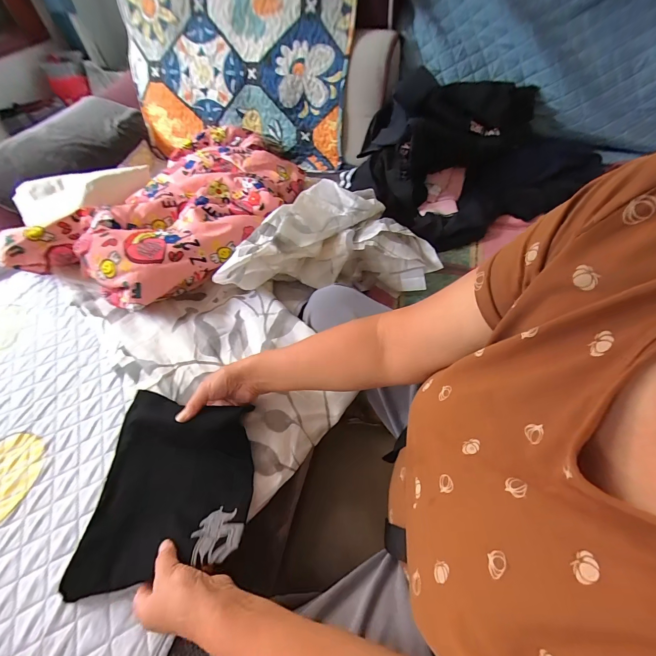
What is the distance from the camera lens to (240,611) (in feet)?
1.016

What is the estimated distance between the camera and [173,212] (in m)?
0.721

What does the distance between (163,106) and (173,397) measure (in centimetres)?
99.2

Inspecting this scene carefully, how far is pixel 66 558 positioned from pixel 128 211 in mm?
616

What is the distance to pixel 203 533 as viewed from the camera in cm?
40.4

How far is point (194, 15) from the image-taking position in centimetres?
91.2

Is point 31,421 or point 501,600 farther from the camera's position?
point 31,421

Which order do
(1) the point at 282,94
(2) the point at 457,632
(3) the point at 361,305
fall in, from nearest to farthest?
1. (2) the point at 457,632
2. (3) the point at 361,305
3. (1) the point at 282,94

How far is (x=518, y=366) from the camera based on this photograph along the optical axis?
0.801 ft

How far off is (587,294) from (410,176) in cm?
63.1

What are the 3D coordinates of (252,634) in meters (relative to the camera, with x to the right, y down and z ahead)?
(-0.067, 0.275, 0.290)

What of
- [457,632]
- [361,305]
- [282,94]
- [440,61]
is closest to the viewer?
[457,632]

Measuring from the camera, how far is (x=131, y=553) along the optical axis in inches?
16.32

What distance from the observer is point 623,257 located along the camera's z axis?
189 millimetres

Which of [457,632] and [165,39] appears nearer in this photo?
[457,632]

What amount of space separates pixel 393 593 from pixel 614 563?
307 millimetres

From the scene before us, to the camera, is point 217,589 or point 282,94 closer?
point 217,589

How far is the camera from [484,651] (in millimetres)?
200

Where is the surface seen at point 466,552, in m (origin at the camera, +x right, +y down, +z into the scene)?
(0.101, 0.163, 0.235)

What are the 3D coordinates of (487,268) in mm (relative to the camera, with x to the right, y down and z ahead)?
(138, -52, 281)

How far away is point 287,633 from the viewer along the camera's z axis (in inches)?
11.51

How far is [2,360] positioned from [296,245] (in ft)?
1.992

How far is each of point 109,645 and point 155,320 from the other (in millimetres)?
484
